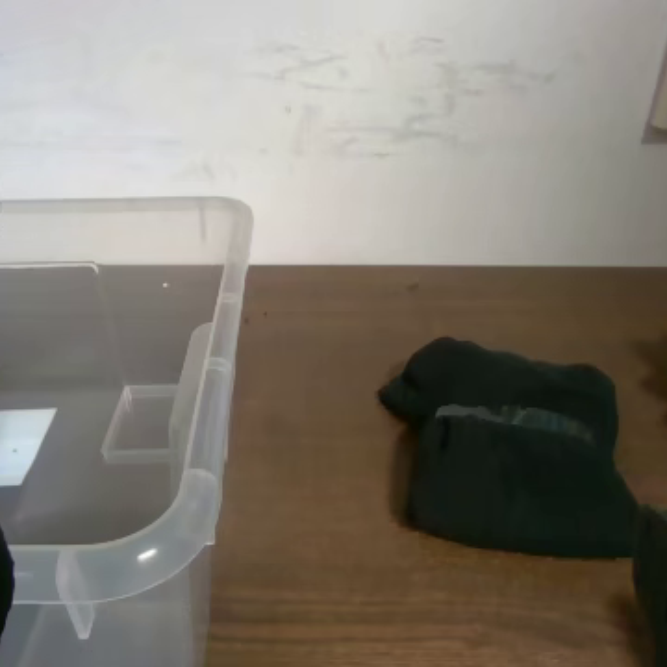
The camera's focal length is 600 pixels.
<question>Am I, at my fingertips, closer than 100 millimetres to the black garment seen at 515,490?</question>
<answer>Nope</answer>
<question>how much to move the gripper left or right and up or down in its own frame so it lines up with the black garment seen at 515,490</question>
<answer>Right: 112 millimetres; down: 130 millimetres</answer>
